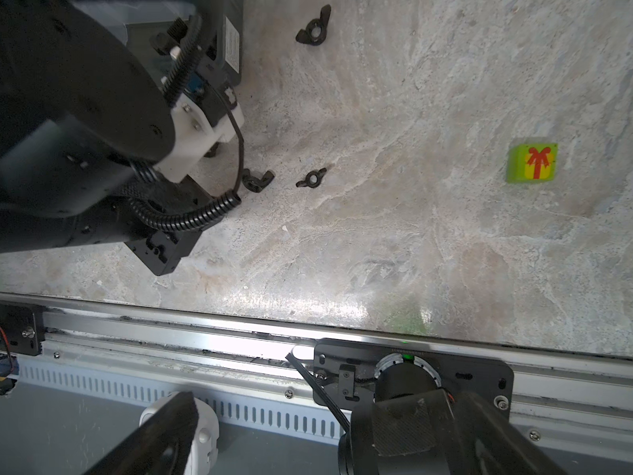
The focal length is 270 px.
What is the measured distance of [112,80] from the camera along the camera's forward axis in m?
0.123

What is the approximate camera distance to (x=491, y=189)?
251mm

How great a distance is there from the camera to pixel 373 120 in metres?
0.272

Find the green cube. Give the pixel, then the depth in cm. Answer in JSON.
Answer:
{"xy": [532, 164], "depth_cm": 22.4}

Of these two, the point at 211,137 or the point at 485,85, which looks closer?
the point at 211,137

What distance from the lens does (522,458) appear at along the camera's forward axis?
59 mm

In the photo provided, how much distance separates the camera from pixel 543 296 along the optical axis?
0.809ft

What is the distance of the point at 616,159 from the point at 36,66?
1.247 feet

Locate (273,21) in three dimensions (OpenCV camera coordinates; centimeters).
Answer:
(-4.4, -20.9, 28.9)

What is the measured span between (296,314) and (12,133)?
10.04 inches

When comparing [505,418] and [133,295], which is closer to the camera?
[505,418]

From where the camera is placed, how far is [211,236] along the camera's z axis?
32.7 centimetres

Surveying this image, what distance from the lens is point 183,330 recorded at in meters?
0.343

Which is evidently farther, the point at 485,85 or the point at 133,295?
the point at 133,295

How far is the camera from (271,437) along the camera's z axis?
0.322 meters

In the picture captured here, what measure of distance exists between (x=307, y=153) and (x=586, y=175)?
0.261 metres

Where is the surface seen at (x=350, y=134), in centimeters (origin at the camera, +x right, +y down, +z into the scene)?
(3.5, -9.9, 27.8)

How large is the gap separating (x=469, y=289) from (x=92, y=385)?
510 mm
